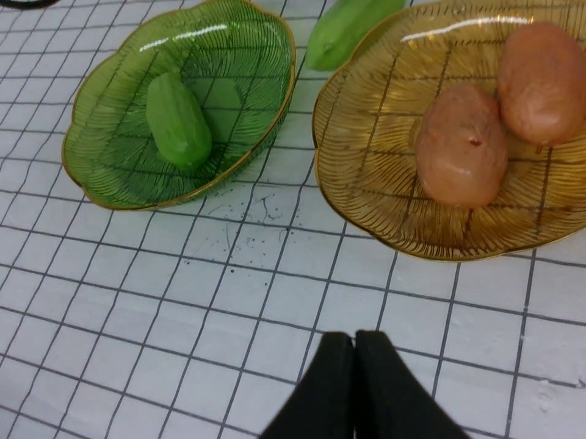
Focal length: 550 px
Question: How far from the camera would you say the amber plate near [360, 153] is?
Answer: around 46.3cm

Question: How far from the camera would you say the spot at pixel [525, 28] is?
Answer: around 38.8cm

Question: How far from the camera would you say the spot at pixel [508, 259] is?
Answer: around 37.4cm

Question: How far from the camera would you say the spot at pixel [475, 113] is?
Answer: around 37.0cm

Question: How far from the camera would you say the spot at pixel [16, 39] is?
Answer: around 78.8cm

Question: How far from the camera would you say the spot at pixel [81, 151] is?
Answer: around 57.5cm

